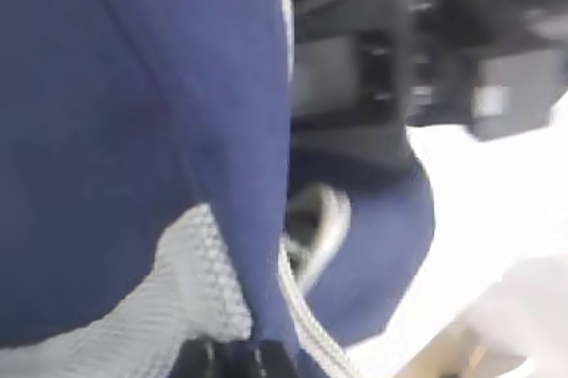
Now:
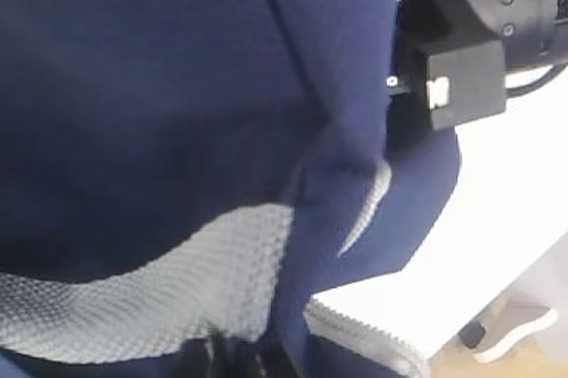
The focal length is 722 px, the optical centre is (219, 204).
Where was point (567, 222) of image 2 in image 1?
[503, 266]
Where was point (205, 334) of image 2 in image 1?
moved
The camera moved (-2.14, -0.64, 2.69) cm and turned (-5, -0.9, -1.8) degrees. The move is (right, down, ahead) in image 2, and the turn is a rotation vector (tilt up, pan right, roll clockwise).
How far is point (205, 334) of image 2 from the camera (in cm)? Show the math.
Same point in image 1: it moved, so can't triangulate
Estimated depth ≈ 11.5 cm
